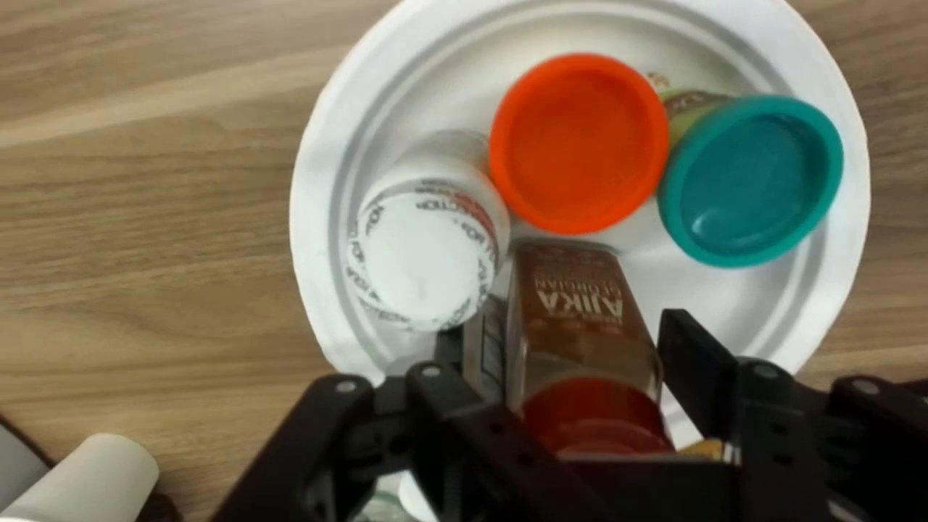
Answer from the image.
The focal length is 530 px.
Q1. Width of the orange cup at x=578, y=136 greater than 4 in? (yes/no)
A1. no

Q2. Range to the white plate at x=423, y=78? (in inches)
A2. 7.3 in

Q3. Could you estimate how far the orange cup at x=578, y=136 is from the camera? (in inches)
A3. 6.0 in

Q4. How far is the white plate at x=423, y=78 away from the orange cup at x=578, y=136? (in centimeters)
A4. 6.4 cm

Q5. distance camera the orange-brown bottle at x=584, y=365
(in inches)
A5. 5.8 in

